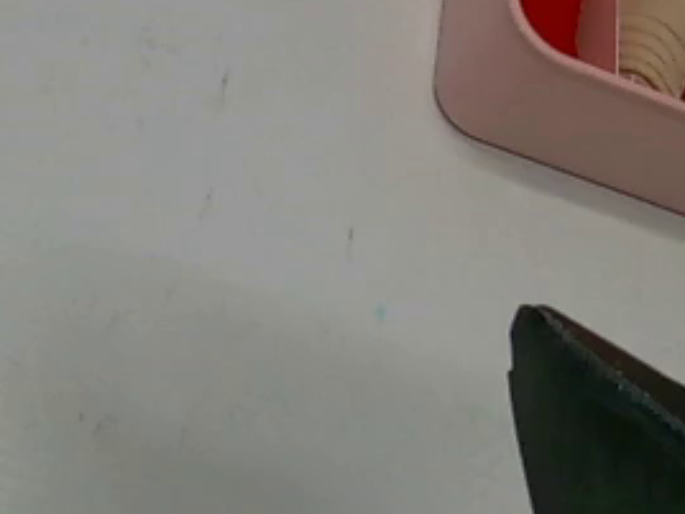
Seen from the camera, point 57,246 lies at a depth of 377 mm.
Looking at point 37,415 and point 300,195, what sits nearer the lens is point 37,415.
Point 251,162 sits 424 mm from the camera.
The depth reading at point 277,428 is 389 mm.
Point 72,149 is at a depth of 393 mm.
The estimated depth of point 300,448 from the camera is 389 mm.
